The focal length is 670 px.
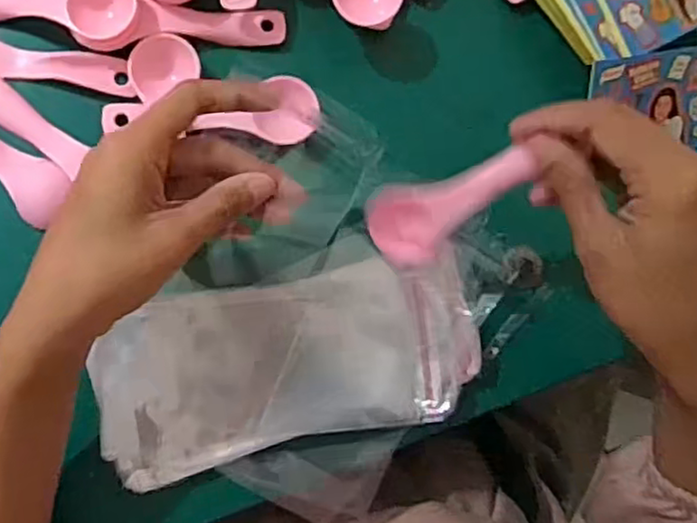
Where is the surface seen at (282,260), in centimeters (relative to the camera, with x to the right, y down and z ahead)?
(-3.5, -0.1, 35.6)

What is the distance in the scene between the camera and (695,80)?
398mm

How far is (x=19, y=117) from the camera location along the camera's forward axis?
34.4cm

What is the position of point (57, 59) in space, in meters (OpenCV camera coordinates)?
(-0.155, -0.108, 0.350)

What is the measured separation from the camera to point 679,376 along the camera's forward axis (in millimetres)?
285

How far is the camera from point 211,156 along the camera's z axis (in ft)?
0.961

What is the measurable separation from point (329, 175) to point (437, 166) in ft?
0.248

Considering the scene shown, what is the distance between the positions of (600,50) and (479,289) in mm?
150

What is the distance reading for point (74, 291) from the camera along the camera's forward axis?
0.818ft

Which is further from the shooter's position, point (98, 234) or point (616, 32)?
point (616, 32)

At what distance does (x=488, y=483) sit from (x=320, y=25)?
31.7 cm

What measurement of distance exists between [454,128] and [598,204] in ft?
0.456

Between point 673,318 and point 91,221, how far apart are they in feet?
0.759

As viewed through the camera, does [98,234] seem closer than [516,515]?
Yes

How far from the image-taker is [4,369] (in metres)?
0.247

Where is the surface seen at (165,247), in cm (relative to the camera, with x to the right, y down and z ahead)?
(-7.3, -0.6, 26.4)

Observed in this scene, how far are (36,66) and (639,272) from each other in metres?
0.310

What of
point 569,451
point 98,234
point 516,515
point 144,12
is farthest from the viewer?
point 569,451

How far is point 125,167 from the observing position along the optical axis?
258 millimetres

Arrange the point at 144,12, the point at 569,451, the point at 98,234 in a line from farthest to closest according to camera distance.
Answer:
the point at 569,451, the point at 144,12, the point at 98,234

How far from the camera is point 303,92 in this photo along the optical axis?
363 mm

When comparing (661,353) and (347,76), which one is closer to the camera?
(661,353)

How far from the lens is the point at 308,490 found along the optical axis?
35.6 cm
